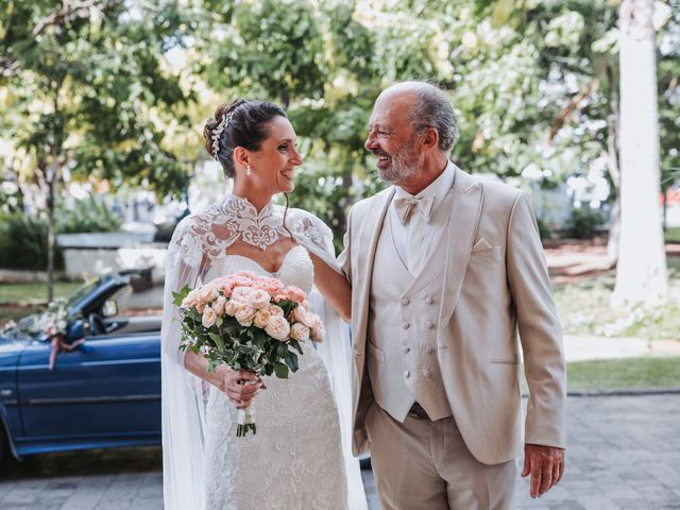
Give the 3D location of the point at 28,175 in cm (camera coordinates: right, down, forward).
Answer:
(-540, -137, 1540)

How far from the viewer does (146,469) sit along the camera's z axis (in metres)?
7.02

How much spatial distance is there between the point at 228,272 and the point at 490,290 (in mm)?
1097

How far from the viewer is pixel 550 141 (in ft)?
55.6

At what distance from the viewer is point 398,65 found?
1110cm

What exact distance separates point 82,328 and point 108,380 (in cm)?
45

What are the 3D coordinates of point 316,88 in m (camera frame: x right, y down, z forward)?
(-0.30, -2.11, 11.28)

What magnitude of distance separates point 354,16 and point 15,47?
13.7 ft

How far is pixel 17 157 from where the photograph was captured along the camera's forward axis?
13.5 m

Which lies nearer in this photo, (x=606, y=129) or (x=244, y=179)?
(x=244, y=179)

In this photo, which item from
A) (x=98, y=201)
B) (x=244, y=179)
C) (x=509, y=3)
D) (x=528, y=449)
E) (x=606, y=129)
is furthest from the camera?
(x=98, y=201)

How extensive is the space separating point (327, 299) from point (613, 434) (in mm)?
4942

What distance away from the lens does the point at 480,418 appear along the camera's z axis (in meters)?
2.91

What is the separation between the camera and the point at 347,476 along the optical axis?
393 centimetres

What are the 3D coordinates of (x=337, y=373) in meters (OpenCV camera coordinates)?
(-0.01, 0.53, 4.00)

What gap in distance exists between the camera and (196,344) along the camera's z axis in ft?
10.0

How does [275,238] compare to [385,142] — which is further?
[275,238]

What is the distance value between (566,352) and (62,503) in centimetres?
738

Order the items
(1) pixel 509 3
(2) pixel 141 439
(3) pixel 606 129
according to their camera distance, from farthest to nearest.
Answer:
(3) pixel 606 129, (1) pixel 509 3, (2) pixel 141 439

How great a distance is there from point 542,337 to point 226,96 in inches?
381

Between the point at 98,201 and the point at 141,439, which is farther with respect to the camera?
the point at 98,201

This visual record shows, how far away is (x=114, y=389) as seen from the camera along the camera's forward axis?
6.40 meters

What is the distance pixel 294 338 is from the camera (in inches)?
117
